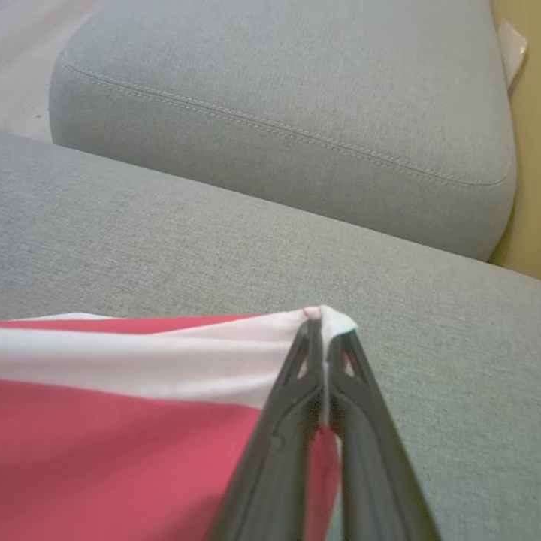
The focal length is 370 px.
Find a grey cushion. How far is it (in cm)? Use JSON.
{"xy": [291, 113], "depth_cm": 39.2}
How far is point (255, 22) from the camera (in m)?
0.46
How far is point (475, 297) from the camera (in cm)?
26.0
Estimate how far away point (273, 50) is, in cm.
43.4
